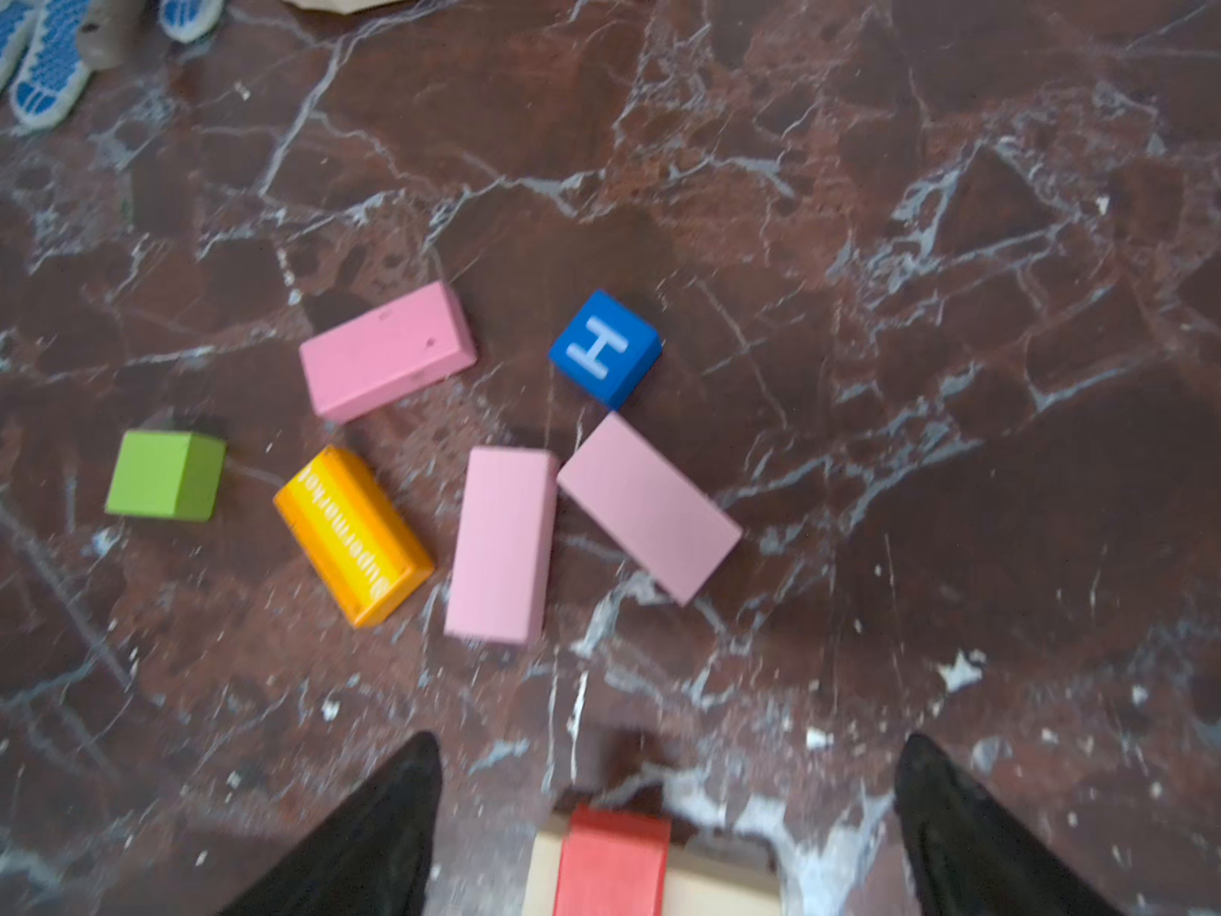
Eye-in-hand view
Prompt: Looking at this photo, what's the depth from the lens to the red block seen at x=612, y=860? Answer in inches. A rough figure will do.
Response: That's 6 in.

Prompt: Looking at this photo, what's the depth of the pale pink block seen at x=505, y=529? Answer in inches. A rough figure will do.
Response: That's 7 in.

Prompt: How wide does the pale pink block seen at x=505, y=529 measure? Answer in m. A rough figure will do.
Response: Somewhere near 0.03 m.

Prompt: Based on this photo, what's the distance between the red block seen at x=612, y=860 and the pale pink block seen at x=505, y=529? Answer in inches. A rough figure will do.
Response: 4 in

